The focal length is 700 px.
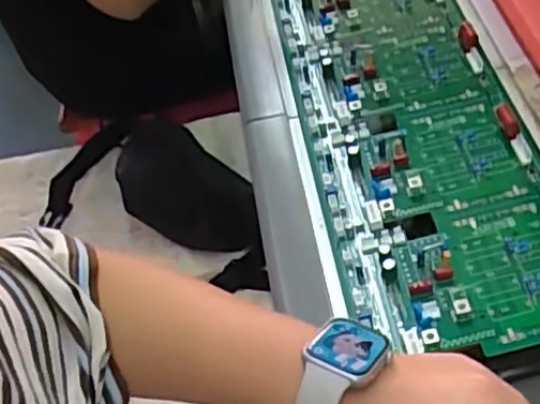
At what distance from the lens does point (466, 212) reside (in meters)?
0.508

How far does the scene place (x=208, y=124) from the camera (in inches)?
38.09

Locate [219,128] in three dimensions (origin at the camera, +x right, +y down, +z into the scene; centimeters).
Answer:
(-6.4, -9.6, 96.6)

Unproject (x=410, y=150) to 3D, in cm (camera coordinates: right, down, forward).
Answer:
(11.4, -4.1, 55.6)

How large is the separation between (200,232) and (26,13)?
0.333 m

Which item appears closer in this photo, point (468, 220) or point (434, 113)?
point (468, 220)

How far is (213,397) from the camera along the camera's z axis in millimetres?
390

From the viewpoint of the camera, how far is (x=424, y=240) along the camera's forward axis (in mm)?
493

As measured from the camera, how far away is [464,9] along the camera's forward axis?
0.648 metres

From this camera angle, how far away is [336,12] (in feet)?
2.269

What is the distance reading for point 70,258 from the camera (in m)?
0.396

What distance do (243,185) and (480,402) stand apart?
499 millimetres

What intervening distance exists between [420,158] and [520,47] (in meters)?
0.144

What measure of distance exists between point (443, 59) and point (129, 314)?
0.381 meters

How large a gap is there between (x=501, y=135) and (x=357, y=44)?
6.84 inches

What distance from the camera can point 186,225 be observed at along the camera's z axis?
0.849 metres

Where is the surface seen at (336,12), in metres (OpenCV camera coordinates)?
(0.067, -0.181, 0.691)

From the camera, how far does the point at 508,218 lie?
496mm

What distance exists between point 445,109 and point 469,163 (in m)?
0.065
